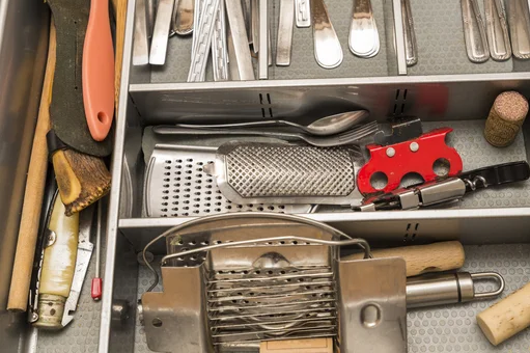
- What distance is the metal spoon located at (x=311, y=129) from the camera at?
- 74.4 centimeters
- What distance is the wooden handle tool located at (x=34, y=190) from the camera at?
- 72.2 centimeters
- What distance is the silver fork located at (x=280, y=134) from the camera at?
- 75.1 centimeters
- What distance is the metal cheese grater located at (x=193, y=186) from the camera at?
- 73.2 centimeters
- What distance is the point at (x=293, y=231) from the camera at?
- 64.6 centimeters
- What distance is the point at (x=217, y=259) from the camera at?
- 64.7 centimeters
